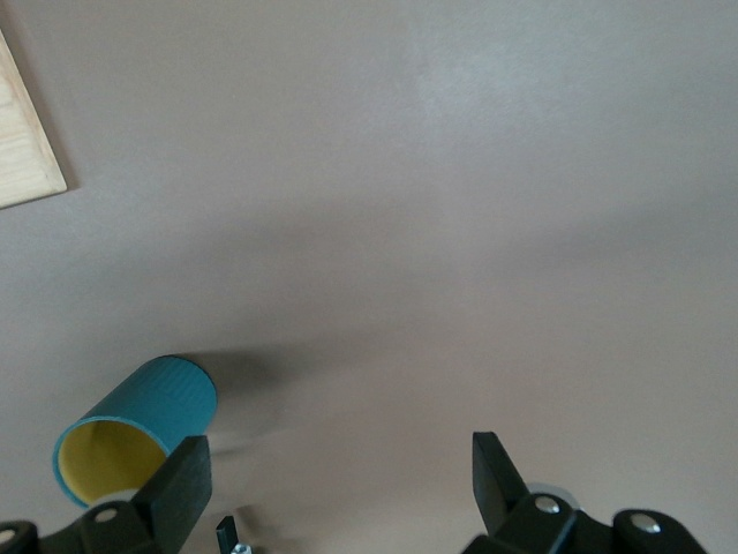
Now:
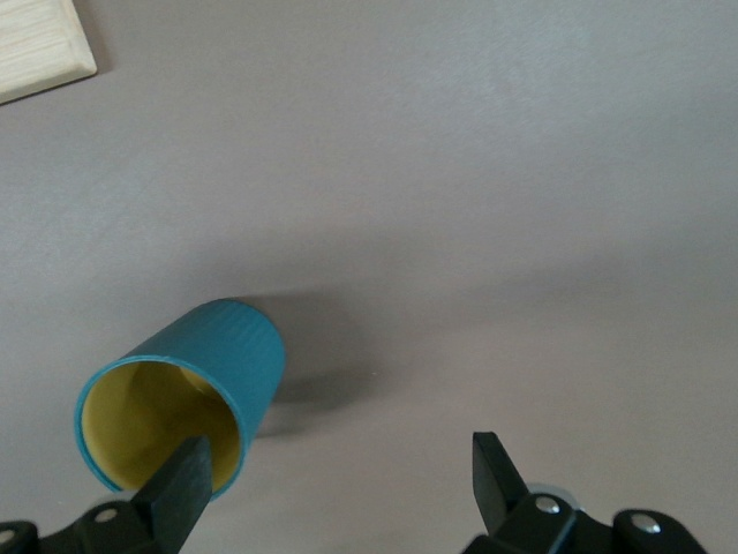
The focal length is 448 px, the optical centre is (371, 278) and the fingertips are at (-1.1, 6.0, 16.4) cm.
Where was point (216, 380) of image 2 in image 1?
[157, 436]
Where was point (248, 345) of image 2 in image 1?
[184, 399]
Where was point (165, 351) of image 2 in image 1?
[117, 411]
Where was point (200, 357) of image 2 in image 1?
[144, 415]
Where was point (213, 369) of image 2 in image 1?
[155, 426]
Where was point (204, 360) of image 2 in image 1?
[148, 418]
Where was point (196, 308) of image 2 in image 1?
[140, 367]
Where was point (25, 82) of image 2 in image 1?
[12, 201]
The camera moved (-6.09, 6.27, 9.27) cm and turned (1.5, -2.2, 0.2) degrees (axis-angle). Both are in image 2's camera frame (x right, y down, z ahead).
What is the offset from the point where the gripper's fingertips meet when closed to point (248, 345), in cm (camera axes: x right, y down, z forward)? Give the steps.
Match in image 1: (184, 399)
Lens distortion: small
With the camera's turn undone = (184, 399) rotated by (-1.5, 2.2, -0.2) degrees = (203, 410)
Shift in y = 410 - 345 = 65 px
Pixels from centre = 410 - 278 = 132 px
Depth = (focal length * move down - pixels from centre * move ahead) / shift = (448 * 6.27 - 132 * 9.27) / 65 = (2808.96 - 1223.64) / 65 = 1585.32 / 65 = 24.4 cm
Right of the camera = (x - centre x) * depth / focal length = (248 - 371) * 24.4 / 448 = -6.7 cm
Down from the camera = (y - centre y) * depth / focal length = (345 - 278) * 24.4 / 448 = 3.6 cm
From the fingertips = (right, down, depth) - fingertips = (-6.7, 3.6, 24.4) - (-1.1, 6.0, 16.4) = (-5.6, -2.4, 8.0) cm
Between the fingers? no
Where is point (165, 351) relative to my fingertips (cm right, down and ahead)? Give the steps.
Match in image 1: (117, 411)
Lens distortion: small
With the camera's turn undone = (117, 411) rotated by (-1.5, 2.2, -0.2) degrees = (138, 422)
Shift in y = 422 - 351 = 71 px
Pixels from centre = 422 - 278 = 144 px
Depth = (focal length * move down - pixels from centre * move ahead) / shift = (448 * 6.27 - 144 * 9.27) / 71 = (2808.96 - 1334.88) / 71 = 1474.08 / 71 = 20.8 cm
Right of the camera = (x - centre x) * depth / focal length = (165 - 371) * 20.8 / 448 = -9.6 cm
Down from the camera = (y - centre y) * depth / focal length = (351 - 278) * 20.8 / 448 = 3.4 cm
From the fingertips = (right, down, depth) - fingertips = (-9.6, 3.4, 20.8) - (-1.1, 6.0, 16.4) = (-8.5, -2.6, 4.4) cm
Between the fingers? no
